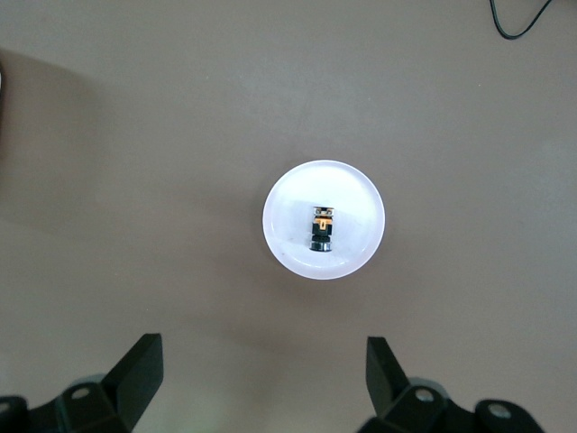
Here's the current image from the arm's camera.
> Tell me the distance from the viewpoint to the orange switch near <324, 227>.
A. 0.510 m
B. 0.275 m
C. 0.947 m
A
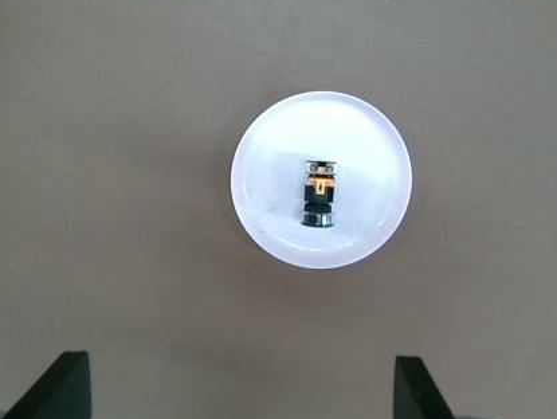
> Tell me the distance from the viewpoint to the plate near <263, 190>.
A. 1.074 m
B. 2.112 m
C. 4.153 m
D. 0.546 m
D
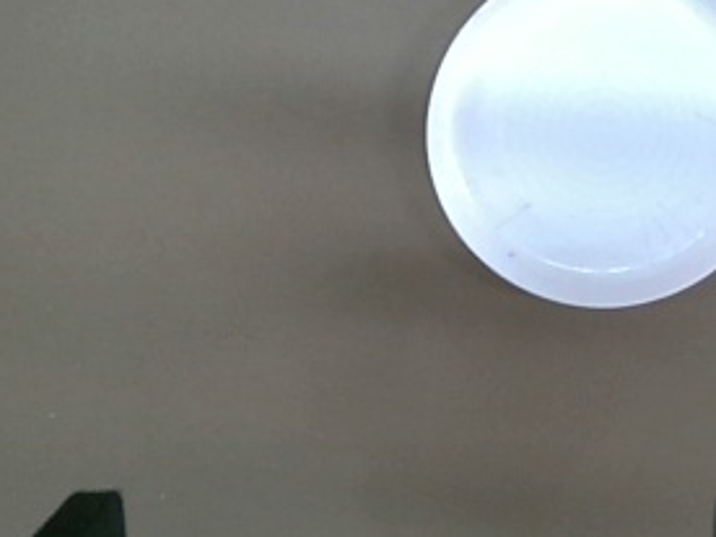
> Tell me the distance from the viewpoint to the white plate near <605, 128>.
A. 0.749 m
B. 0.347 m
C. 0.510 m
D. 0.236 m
C
